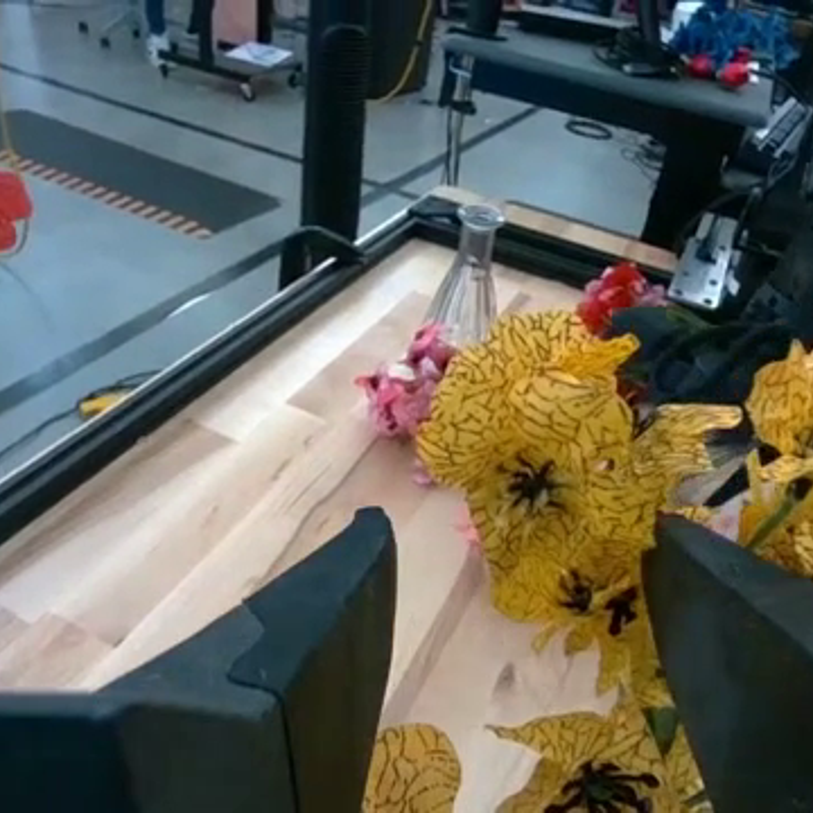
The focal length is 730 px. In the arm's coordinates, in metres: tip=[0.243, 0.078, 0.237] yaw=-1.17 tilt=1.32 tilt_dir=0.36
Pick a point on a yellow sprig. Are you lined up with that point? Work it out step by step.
Yellow sprig: at (563, 430)
Going straight down, the gripper lands at: (515, 570)
Gap right in the picture ≈ 0.004 m
Gap up in the picture ≈ 0.009 m
Picture right, in the arm's axes = (cos(yaw), sin(yaw)) = (cos(-1.17), sin(-1.17)) = (0.390, -0.921)
Picture up, in the arm's axes = (-sin(yaw), cos(yaw)) = (0.921, 0.390)
Move = gap right × picture right + gap up × picture up = 0.004 × (0.390, -0.921) + 0.009 × (0.921, 0.390) = (0.010, 0.000) m
New position = tip + move = (0.243, 0.078) + (0.010, 0.000) = (0.253, 0.078) m
Distance to move = √(0.010² + 0.000²) = 0.010 m
Lined up (within 0.02 m)? 0.010 < 0.02, so yes
